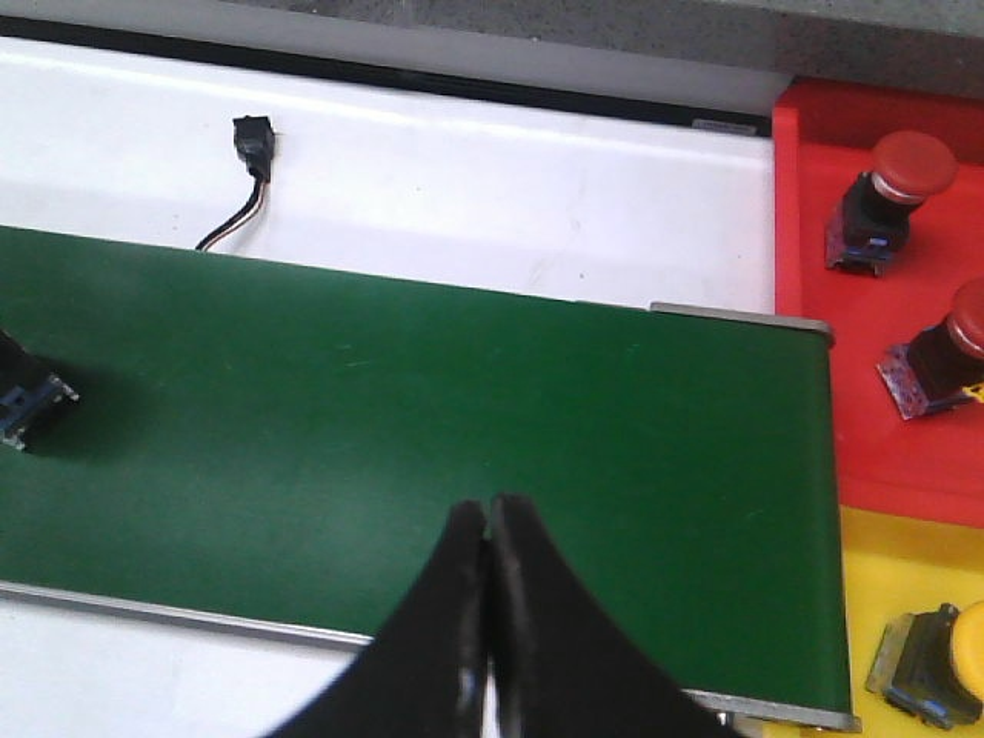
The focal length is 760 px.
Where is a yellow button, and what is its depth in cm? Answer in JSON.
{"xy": [969, 629], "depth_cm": 26.4}
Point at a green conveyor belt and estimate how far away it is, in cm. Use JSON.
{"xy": [265, 454], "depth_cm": 29.6}
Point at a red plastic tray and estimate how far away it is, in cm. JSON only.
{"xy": [917, 468], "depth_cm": 36.5}
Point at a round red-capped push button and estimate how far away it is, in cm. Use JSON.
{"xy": [917, 165], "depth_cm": 35.3}
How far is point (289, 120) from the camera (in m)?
0.465
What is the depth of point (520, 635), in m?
0.076
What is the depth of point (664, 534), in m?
0.286
